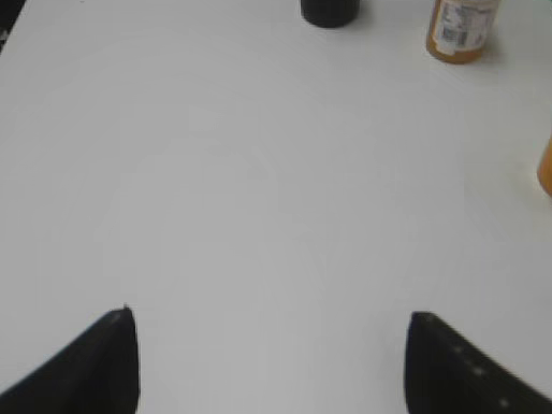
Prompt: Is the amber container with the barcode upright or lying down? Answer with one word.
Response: Upright

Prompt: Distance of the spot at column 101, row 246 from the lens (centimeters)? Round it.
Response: 39

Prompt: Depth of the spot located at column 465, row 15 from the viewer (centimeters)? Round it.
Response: 45

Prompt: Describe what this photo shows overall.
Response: A mostly bare white surface fills the view, with two dark gripper fingers reaching in at the bottom. Near the top edge are the lower part of a black, rounded object and the lower part of an amber container with a barcode label. A bit of something orange shows at the right edge.

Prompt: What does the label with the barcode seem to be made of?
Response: Probably paper

